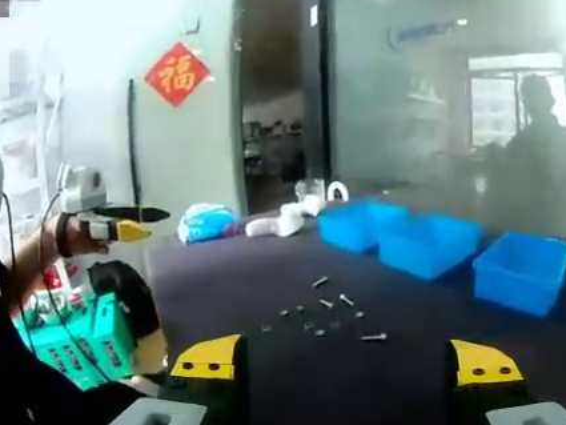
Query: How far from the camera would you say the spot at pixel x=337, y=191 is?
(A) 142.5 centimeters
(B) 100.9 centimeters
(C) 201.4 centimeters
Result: B
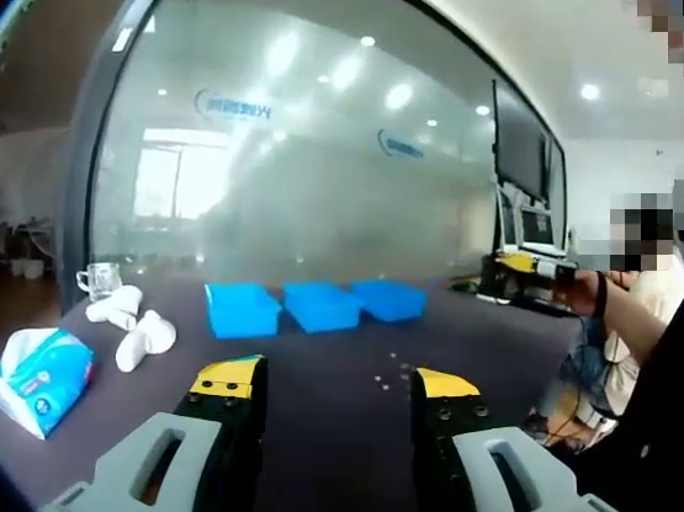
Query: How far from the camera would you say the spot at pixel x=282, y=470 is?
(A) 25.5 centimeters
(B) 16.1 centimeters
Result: B
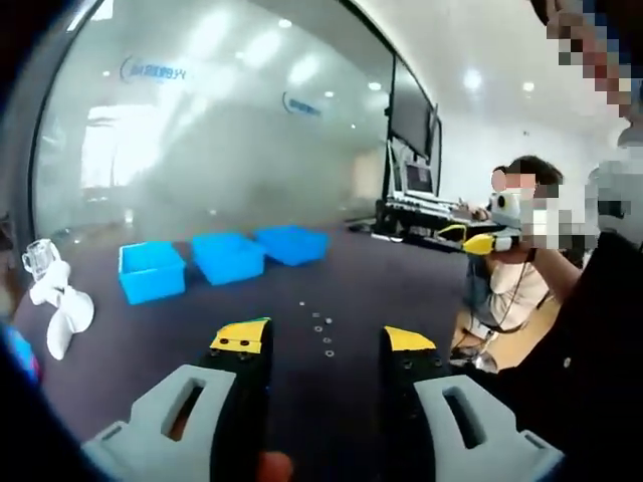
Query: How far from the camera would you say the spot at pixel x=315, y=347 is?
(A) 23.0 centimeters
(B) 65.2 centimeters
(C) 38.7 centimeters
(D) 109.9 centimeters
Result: A
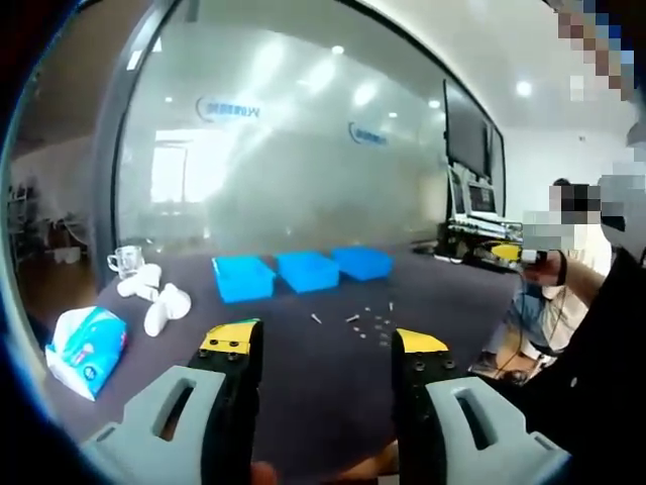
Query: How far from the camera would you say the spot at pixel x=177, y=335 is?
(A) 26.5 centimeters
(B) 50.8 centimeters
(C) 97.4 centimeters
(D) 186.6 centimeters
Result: A
